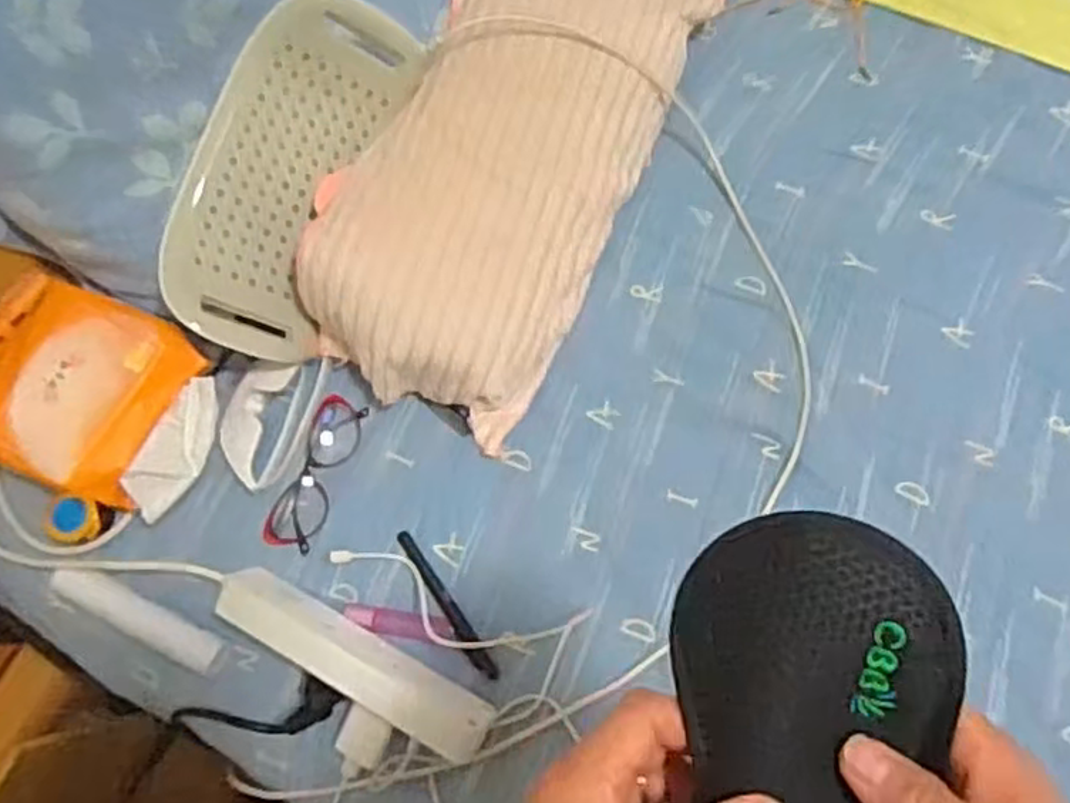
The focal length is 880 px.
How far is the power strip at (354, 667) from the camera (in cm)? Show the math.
Edges: (220, 584), (484, 741)
Actual size across the line of sight ≈ 24.0 cm
Apparent size = √((484 - 220)² + (741 - 584)²) = 307 px
Distance = focal length × actual size / apparent size = 880 × 24.0 / 307 = 68.8 cm
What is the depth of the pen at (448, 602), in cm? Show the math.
Edges: (398, 534), (495, 680)
Actual size across the line of sight ≈ 14.2 cm
Apparent size = √((495 - 398)² + (680 - 534)²) = 175 px
Distance = focal length × actual size / apparent size = 880 × 14.2 / 175 = 71.4 cm
